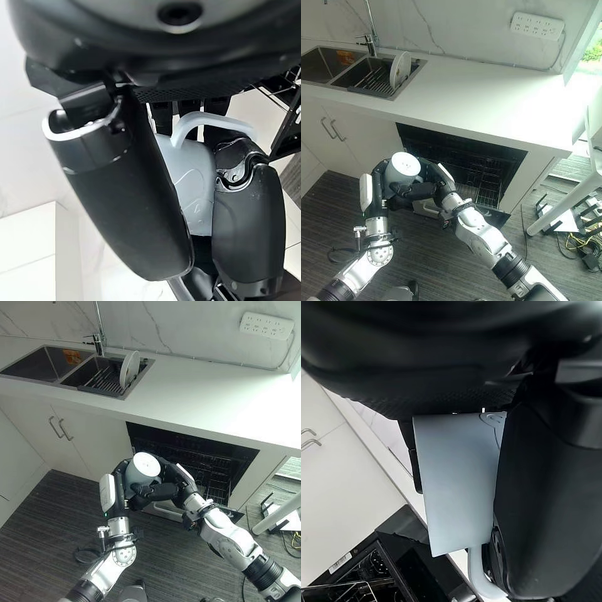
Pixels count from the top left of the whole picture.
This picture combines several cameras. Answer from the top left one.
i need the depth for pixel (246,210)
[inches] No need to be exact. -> About 5 in
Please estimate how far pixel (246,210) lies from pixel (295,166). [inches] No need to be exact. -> About 48 in
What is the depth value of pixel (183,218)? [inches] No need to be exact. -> About 4 in
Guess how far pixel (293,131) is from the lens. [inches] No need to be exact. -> About 13 in
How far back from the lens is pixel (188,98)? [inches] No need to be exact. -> About 4 in
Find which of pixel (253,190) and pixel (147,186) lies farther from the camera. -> Pixel (253,190)
